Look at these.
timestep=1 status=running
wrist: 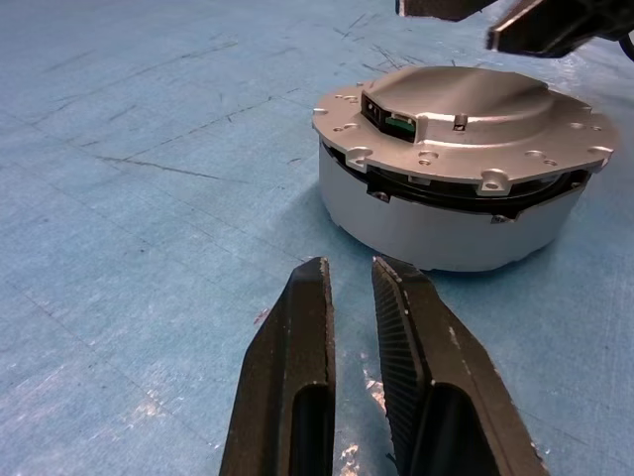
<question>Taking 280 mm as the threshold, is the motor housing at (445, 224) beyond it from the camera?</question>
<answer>no</answer>
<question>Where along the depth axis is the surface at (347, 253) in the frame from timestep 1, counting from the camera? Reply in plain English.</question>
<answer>Measured from the camera, the surface at (347, 253) in the frame from timestep 1 is 145 mm away.</answer>
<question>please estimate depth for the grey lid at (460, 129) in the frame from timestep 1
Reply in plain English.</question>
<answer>The grey lid at (460, 129) in the frame from timestep 1 lies at roughly 114 mm from the camera.</answer>
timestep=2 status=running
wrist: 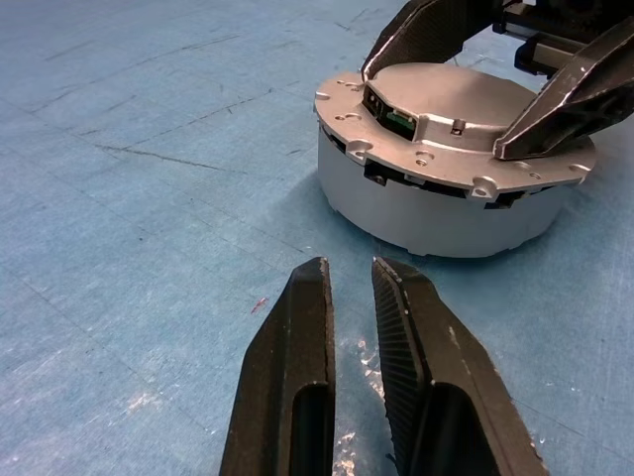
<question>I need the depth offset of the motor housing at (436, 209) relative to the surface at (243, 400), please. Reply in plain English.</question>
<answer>The additional distance from the camera to the motor housing at (436, 209), beyond the surface at (243, 400), is 56 mm.</answer>
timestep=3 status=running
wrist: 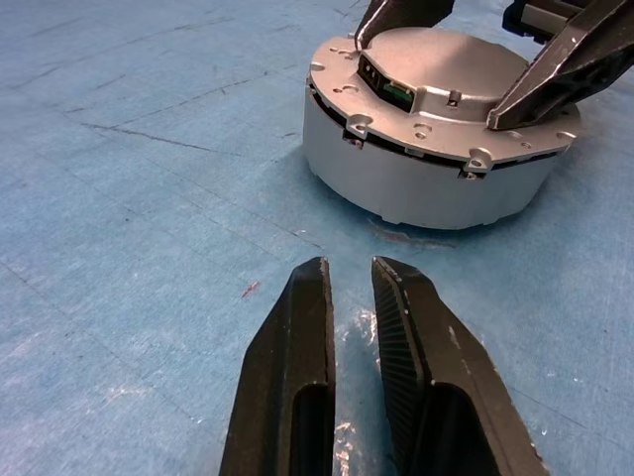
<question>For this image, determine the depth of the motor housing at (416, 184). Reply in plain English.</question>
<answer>Seen from the camera, the motor housing at (416, 184) lies at a depth of 120 mm.</answer>
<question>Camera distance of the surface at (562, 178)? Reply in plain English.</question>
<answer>The distance between the camera and the surface at (562, 178) comes out to 170 mm.</answer>
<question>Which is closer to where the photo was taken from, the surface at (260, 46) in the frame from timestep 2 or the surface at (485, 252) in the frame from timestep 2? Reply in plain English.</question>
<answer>Depth-wise, of the surface at (260, 46) in the frame from timestep 2 and the surface at (485, 252) in the frame from timestep 2, the nearer is the surface at (485, 252) in the frame from timestep 2.</answer>
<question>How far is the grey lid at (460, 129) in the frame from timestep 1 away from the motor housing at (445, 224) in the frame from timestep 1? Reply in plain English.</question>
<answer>The grey lid at (460, 129) in the frame from timestep 1 and the motor housing at (445, 224) in the frame from timestep 1 sit about 28 mm from each other.</answer>
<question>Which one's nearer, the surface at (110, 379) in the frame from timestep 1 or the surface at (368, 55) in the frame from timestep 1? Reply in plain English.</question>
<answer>Of the surface at (110, 379) in the frame from timestep 1 and the surface at (368, 55) in the frame from timestep 1, the lower depth value goes to the surface at (110, 379) in the frame from timestep 1.</answer>
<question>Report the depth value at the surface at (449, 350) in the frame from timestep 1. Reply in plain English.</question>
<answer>As far as I can tell, the surface at (449, 350) in the frame from timestep 1 is 65 mm from the camera.</answer>
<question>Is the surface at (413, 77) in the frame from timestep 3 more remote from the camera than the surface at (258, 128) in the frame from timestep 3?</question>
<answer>no</answer>
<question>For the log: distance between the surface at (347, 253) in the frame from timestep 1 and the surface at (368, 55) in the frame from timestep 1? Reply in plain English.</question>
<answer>The vector from the surface at (347, 253) in the frame from timestep 1 to the surface at (368, 55) in the frame from timestep 1 has a length of 195 mm.</answer>
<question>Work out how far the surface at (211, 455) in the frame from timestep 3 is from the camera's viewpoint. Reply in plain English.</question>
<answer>The distance between the lens and the surface at (211, 455) in the frame from timestep 3 is 86 mm.</answer>
